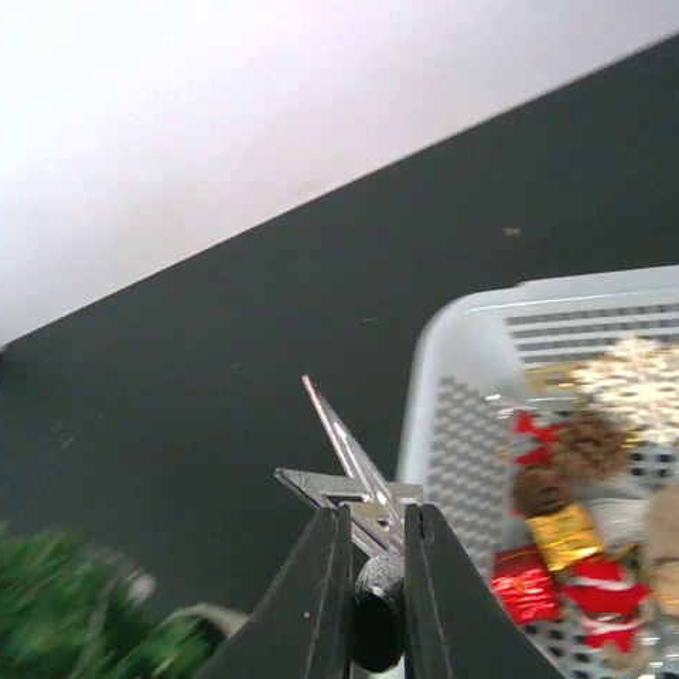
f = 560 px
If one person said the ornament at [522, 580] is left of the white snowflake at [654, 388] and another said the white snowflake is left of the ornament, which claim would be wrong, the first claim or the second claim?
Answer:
The second claim
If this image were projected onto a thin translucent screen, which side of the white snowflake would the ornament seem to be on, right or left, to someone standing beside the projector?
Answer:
Left
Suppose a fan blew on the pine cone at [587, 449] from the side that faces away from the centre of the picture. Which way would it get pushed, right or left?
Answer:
Left
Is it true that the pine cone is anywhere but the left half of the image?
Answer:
Yes
